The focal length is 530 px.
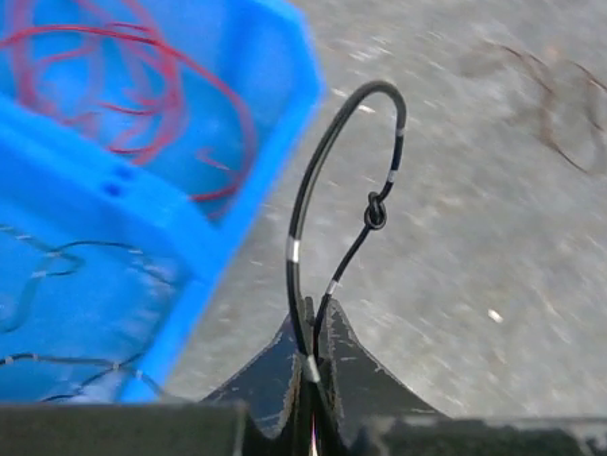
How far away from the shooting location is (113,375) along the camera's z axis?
0.33 m

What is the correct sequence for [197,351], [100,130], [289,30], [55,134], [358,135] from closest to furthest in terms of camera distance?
[55,134] → [289,30] → [197,351] → [100,130] → [358,135]

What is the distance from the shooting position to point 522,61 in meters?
0.52

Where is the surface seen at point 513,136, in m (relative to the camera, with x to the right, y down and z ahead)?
(0.195, -0.084, 0.485)

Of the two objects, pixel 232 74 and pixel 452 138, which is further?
pixel 452 138

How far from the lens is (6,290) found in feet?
1.10

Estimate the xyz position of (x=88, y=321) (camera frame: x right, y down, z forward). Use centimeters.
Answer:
(-13.7, 6.0, 34.0)

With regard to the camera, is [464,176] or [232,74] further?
[464,176]

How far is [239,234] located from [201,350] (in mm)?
87

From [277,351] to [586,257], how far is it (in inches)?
17.45

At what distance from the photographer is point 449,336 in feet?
1.33

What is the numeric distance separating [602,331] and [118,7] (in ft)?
1.52

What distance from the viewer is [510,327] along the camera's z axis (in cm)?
42.2

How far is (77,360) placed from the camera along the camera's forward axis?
13.02 inches

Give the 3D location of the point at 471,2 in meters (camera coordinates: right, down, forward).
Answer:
(0.168, -0.225, 0.526)

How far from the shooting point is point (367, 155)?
43.8 cm

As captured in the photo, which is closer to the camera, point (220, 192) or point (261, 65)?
point (261, 65)

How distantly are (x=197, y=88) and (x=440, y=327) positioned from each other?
26.1 cm

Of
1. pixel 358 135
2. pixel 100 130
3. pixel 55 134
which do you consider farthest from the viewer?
pixel 358 135

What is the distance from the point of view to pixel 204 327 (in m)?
0.36

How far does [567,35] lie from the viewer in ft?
1.80

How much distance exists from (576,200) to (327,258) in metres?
0.26
